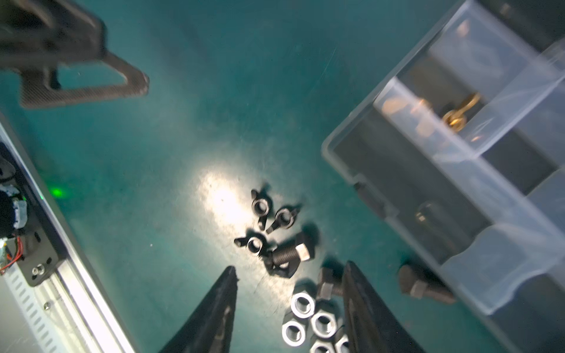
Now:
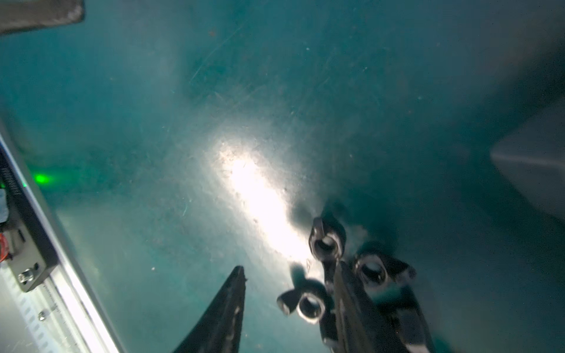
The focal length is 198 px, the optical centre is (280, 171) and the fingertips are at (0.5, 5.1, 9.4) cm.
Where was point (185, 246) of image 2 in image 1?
[176, 224]
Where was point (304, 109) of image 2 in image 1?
[246, 135]
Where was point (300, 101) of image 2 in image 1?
[244, 130]
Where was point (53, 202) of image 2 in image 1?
[69, 208]
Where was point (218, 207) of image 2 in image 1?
[198, 195]
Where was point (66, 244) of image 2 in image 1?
[76, 241]
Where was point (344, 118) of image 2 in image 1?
[267, 138]
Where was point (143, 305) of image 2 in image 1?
[141, 276]
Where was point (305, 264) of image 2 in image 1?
[251, 222]
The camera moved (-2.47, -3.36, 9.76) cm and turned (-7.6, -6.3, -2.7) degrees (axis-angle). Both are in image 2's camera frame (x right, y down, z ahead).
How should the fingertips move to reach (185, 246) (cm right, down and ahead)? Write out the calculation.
Same point in image 1: (176, 224)
Lens distortion: small
Without the rotation = (176, 224) rotated by (7.6, 6.3, 2.7) degrees = (203, 191)
Parallax in y = 191 - 246 = -55 px
Pixels from centre = 191 - 171 = 20 px
Depth = (focal length * move down - pixels from centre * move ahead) / parallax = (198 * (-3.36) - 20 * 9.76) / (-55) = (-665.28 - 195.2) / (-55) = -860.48 / (-55) = 15.6 cm
Right of the camera ≈ -7.5 cm
Down from the camera ≈ 5.5 cm
From the fingertips = (right, down, depth) - fingertips = (-7.5, 5.5, 15.6) - (0.5, 5.1, 9.4) = (-8.0, 0.4, 6.2) cm
Between the fingers? no
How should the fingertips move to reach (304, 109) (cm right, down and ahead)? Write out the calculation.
Same point in image 1: (246, 135)
Lens distortion: small
Without the rotation = (246, 135) rotated by (7.6, 6.3, 2.7) degrees = (270, 107)
Parallax in x = 270 - 304 = -34 px
Pixels from centre = 270 - 280 = -10 px
Depth = (focal length * move right - pixels from centre * move ahead) / parallax = (198 * (-2.47) - (-10) * 9.76) / (-34) = (-489.06 - (-97.6)) / (-34) = -391.46 / (-34) = 11.5 cm
Right of the camera ≈ 1.4 cm
Down from the camera ≈ -3.3 cm
From the fingertips = (right, down, depth) - fingertips = (1.4, -3.3, 11.5) - (0.5, 5.1, 9.4) = (0.9, -8.4, 2.1) cm
Between the fingers? no
